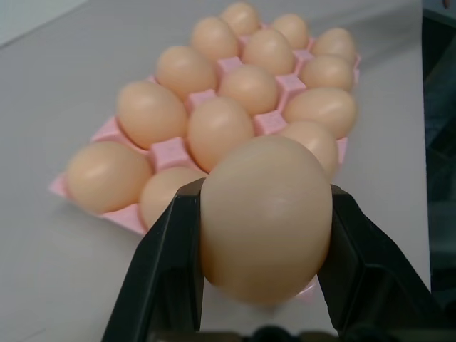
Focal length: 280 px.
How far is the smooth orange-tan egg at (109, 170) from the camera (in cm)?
13.2
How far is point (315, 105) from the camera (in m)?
0.167
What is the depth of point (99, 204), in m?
0.131
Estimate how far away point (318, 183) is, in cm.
7.4
